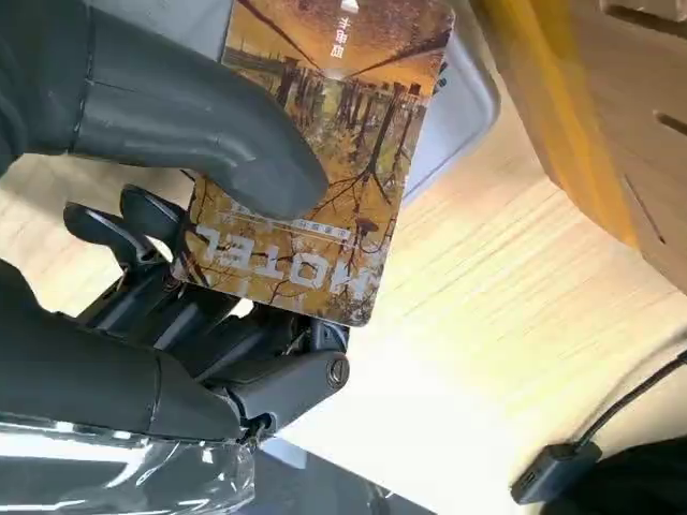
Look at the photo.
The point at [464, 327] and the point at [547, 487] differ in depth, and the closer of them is the point at [464, 327].
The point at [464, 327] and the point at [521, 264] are 51 mm apart.
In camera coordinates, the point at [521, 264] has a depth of 273 mm.
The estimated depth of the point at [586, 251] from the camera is 280 mm.
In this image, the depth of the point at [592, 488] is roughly 424 mm.
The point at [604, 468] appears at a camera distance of 427 mm.
